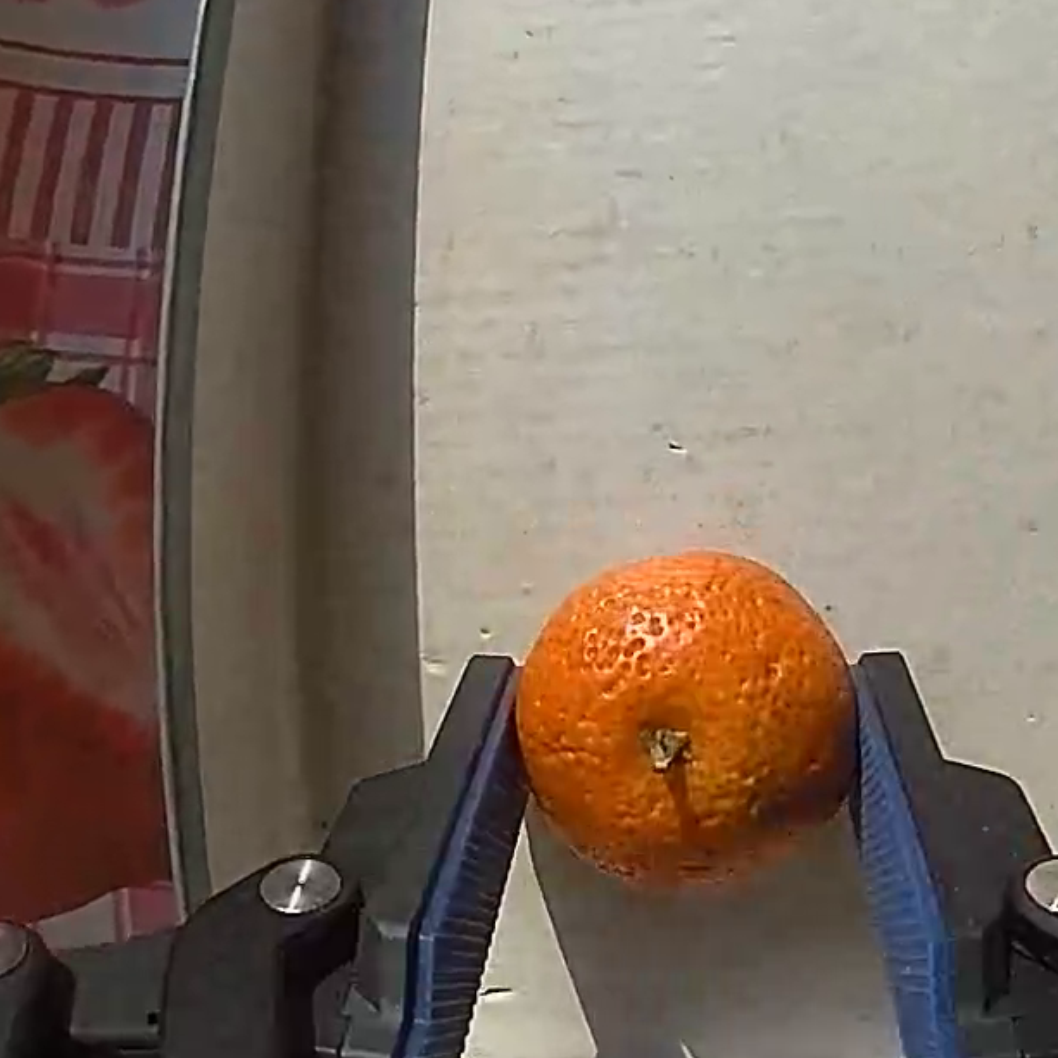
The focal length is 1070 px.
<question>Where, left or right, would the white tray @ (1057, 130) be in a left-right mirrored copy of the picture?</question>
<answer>left</answer>
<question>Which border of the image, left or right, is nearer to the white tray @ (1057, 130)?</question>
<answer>right</answer>
